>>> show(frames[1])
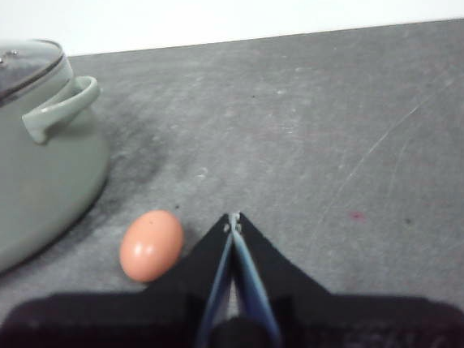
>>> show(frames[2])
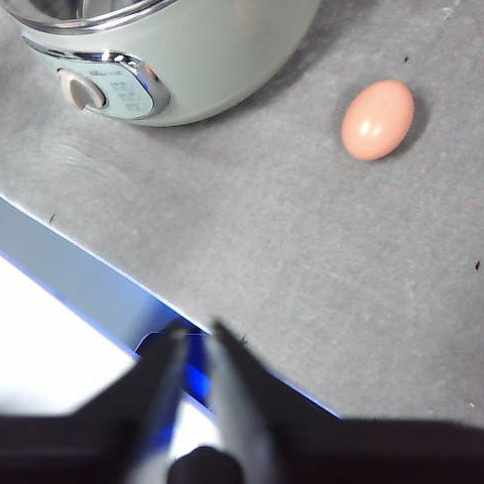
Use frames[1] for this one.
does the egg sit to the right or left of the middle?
Left

